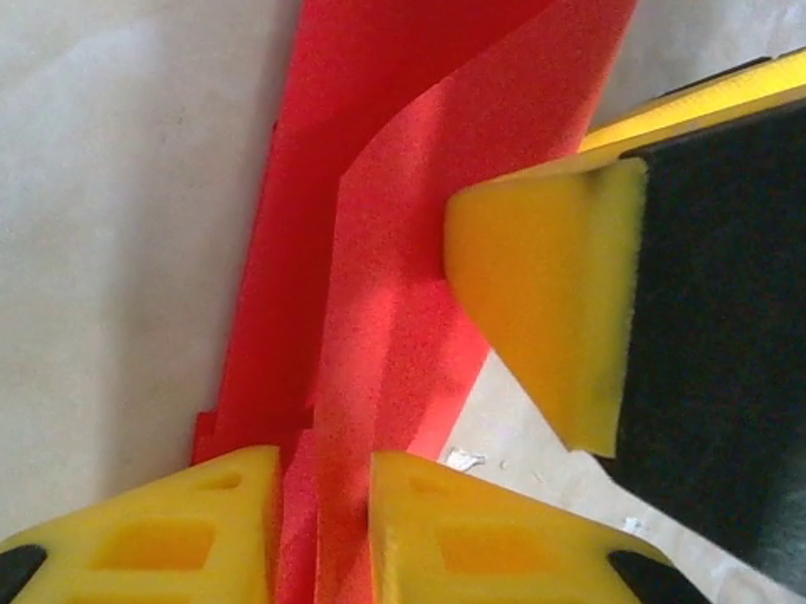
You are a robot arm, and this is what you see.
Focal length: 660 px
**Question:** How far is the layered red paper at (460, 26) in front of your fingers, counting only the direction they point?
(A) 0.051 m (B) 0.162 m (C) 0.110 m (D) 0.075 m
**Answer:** (A) 0.051 m

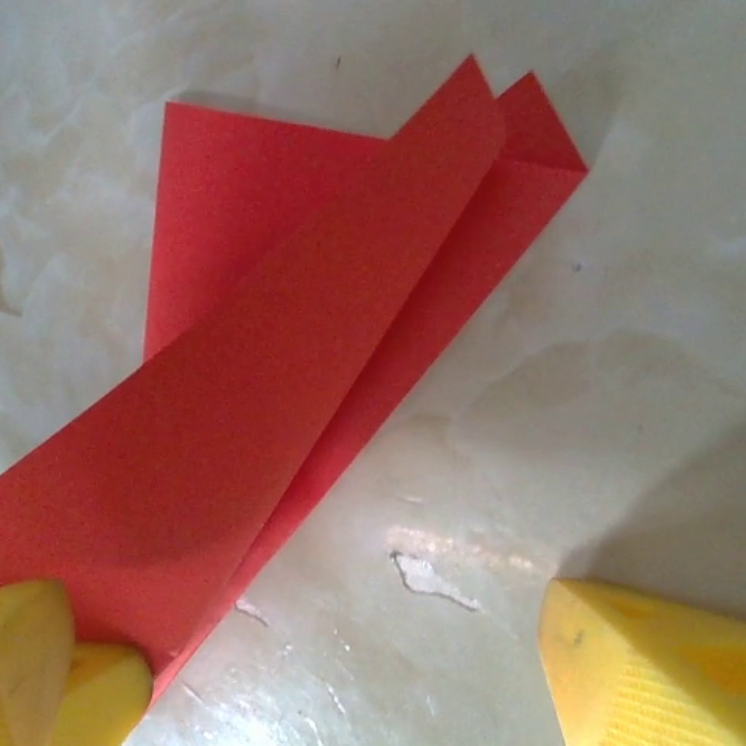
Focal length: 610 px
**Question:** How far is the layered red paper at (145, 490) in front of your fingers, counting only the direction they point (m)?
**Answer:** 0.014 m

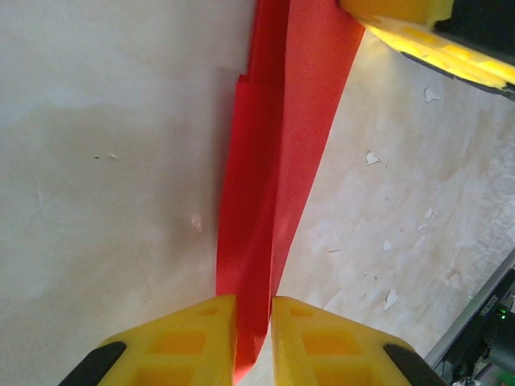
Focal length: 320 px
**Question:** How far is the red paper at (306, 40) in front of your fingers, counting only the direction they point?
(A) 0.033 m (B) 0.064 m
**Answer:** (A) 0.033 m

